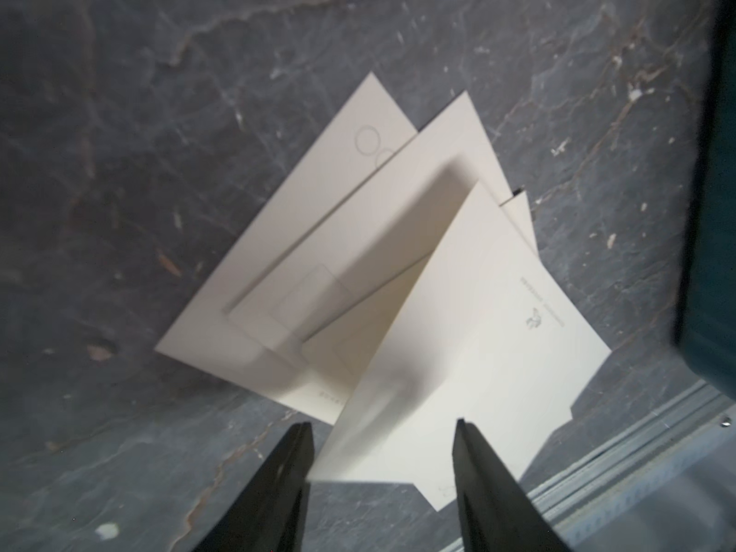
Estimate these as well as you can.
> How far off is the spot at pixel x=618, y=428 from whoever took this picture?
Roughly 20.6 centimetres
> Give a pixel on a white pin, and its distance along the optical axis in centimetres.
I don't see the white pin anywhere in the frame.
